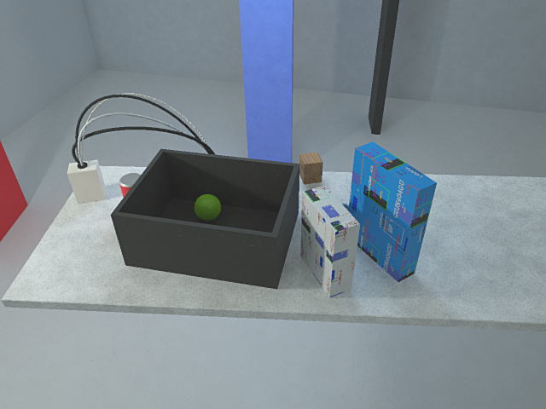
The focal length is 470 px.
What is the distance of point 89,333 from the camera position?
7.017 ft

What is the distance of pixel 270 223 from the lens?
1.338 m

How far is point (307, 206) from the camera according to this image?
1103 millimetres

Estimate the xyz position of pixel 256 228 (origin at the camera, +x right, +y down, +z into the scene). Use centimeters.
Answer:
(-4.6, 6.8, 132.2)

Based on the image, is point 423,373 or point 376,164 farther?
point 423,373

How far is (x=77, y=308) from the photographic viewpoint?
3.735 ft

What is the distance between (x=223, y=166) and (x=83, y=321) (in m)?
1.314

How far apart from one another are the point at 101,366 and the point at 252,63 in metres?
1.699

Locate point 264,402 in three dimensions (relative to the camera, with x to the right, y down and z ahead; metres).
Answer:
(-0.032, 0.782, 1.868)

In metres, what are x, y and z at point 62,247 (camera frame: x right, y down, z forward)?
(-0.567, 0.116, 1.278)

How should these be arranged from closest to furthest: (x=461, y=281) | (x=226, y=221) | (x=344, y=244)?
(x=344, y=244)
(x=461, y=281)
(x=226, y=221)

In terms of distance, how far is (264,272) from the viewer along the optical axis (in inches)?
44.21

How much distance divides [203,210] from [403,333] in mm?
1251

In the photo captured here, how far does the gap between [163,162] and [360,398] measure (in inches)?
48.31

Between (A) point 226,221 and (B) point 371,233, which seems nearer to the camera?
(B) point 371,233

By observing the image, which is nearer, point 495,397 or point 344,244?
point 344,244

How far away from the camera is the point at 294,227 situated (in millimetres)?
1330

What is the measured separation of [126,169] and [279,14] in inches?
52.29

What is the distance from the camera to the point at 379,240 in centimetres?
117.0

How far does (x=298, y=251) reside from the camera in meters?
1.252

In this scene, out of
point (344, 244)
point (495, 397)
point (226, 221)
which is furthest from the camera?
point (495, 397)

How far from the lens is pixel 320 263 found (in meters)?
1.122

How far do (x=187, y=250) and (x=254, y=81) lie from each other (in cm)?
173.7
